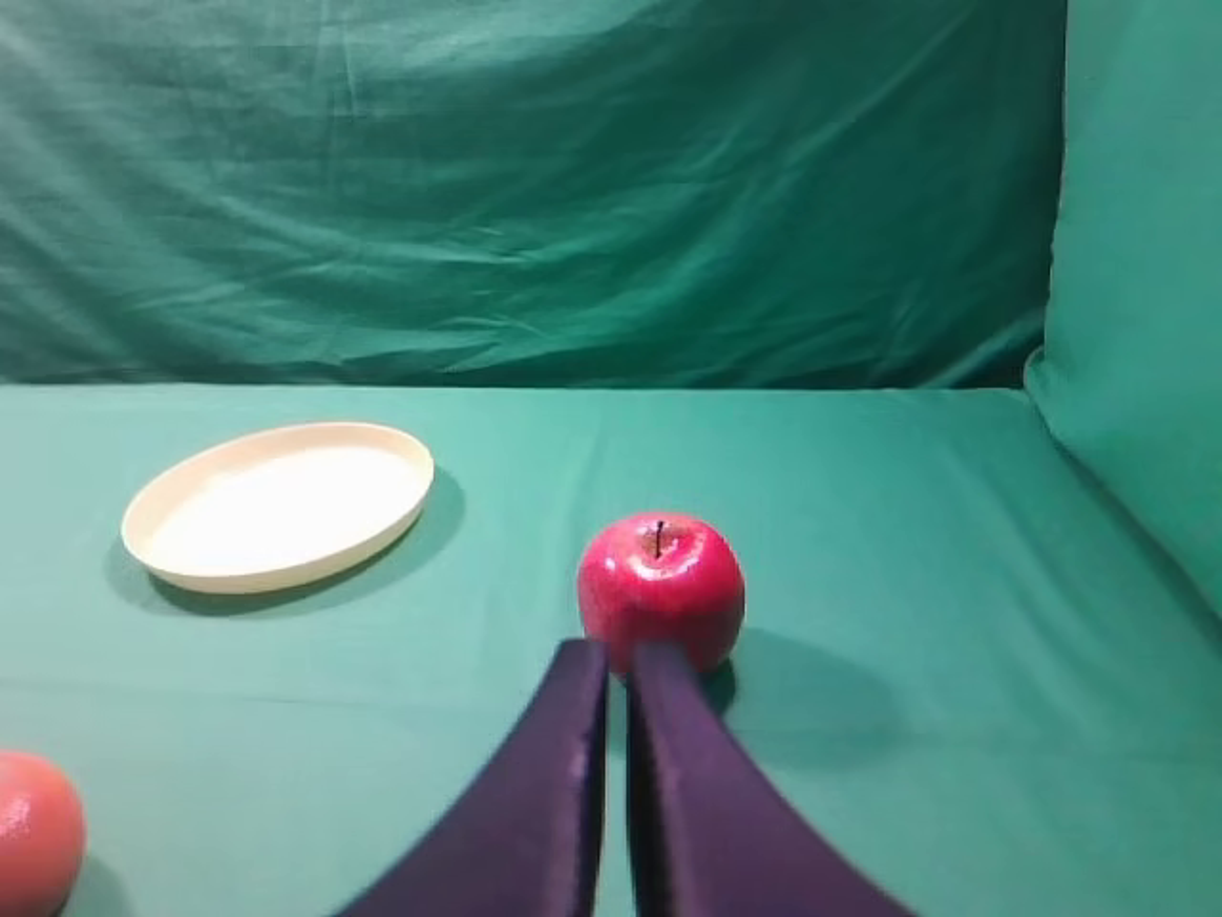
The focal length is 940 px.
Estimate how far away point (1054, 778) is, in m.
0.39
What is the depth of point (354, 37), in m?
0.69
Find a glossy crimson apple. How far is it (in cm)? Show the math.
Pixel: (663, 587)
Edges: (577, 594), (745, 590)
Span in the image = √((745 − 577)² + (594 − 590)²) = 168 px
Actual span ≈ 7.7 cm
Distance from the camera = focal length × actual span / span in the image = 940 × 7.7 / 168 = 43.1 cm
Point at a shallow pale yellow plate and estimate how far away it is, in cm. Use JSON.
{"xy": [279, 505], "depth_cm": 61.8}
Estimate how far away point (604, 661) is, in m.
0.11
